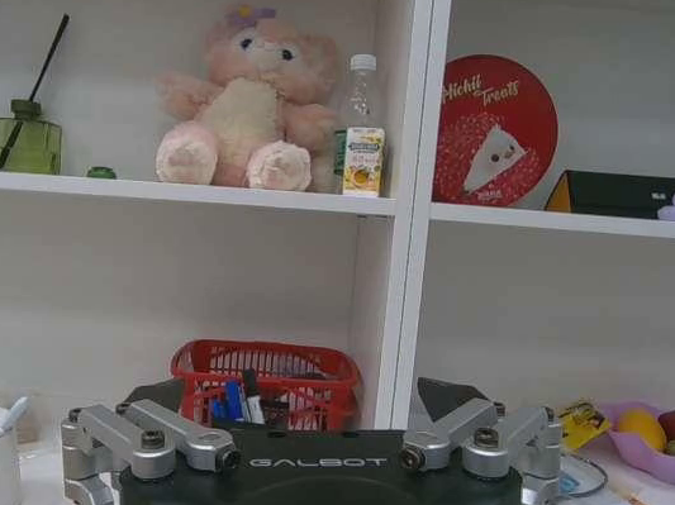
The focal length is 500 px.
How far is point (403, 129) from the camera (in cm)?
53.3
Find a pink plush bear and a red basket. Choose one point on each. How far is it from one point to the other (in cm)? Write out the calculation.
Pink plush bear: at (256, 132), depth ≈ 63.4 cm
Red basket: at (323, 404), depth ≈ 61.9 cm
Difference in the image plane ≈ 35.2 cm
Depth difference = 63.4 − 61.9 = 1.5 cm
Straight-line distance = √(difference in the image plane² + depth difference²) = √(35.2² + 1.5²) = 35.2 cm
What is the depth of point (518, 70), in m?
0.678
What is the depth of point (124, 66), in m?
0.749
